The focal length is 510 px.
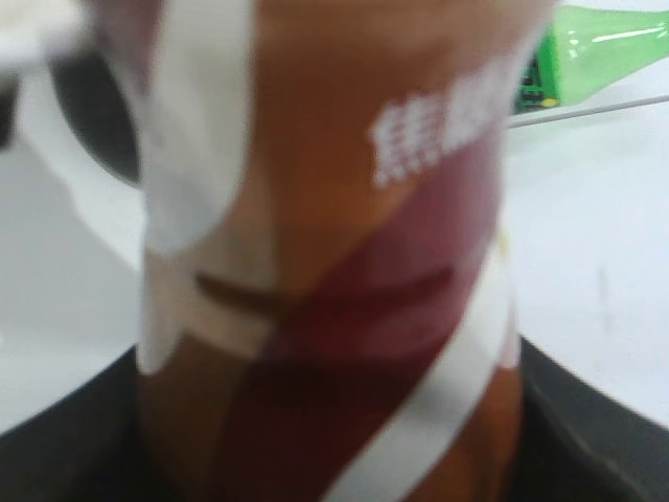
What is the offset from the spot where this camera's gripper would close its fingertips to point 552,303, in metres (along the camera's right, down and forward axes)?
(0.132, 0.018, 0.191)

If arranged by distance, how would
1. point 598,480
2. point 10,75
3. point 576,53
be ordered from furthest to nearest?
point 576,53
point 10,75
point 598,480

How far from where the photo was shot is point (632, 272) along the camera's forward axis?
11.65 inches

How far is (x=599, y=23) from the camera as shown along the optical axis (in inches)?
8.97

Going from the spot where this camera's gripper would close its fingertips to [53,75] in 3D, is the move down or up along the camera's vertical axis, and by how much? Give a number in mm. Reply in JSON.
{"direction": "up", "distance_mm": 76}

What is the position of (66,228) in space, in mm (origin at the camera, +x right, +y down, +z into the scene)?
(-88, -1, 168)

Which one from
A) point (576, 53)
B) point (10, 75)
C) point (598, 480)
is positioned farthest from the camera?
point (576, 53)

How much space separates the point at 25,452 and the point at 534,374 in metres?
0.07

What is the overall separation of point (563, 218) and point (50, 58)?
0.940 ft

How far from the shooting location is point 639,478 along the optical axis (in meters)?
0.06

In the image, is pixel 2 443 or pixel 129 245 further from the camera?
pixel 129 245

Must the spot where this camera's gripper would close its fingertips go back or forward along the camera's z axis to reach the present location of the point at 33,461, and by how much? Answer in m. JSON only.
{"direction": "back", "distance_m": 0.058}

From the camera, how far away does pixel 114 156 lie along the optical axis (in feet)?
0.61

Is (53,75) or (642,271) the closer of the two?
(53,75)

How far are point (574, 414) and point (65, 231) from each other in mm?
156

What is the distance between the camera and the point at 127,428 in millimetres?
71

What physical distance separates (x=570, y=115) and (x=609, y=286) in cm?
11.3

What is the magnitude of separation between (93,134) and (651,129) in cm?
30.9

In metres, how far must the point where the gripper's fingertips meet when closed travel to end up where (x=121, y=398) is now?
0.05

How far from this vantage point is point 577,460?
0.06m

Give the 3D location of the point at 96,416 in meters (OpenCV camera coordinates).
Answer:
(-0.034, 0.027, 0.074)

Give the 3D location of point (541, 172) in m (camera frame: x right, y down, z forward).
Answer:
(0.133, -0.039, 0.334)

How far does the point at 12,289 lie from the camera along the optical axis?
148mm

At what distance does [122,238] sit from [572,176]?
270mm

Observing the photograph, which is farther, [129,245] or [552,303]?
[552,303]

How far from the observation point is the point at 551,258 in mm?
320

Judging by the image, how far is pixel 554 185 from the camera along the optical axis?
0.33m
